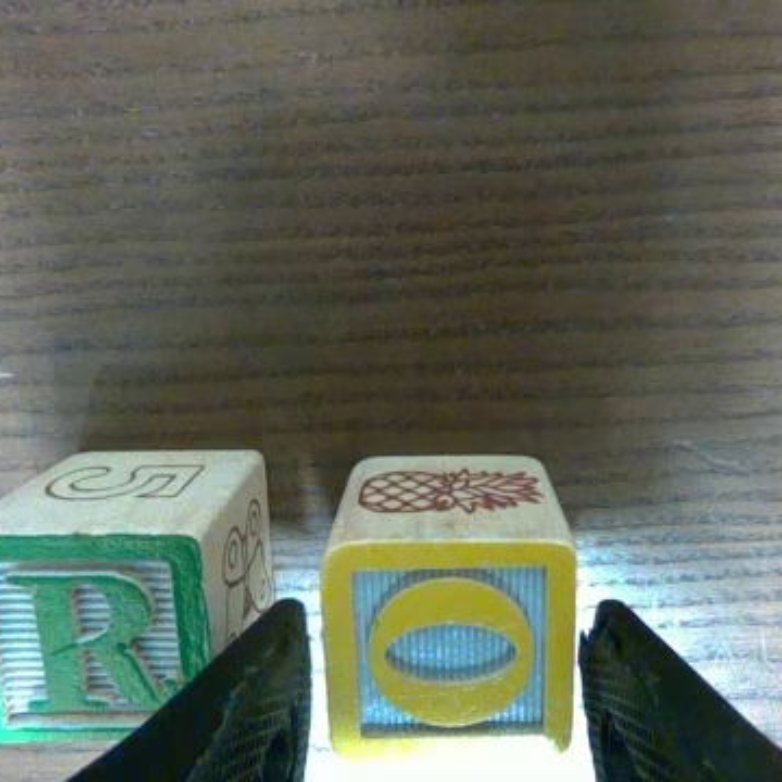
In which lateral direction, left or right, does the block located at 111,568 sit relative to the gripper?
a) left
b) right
a
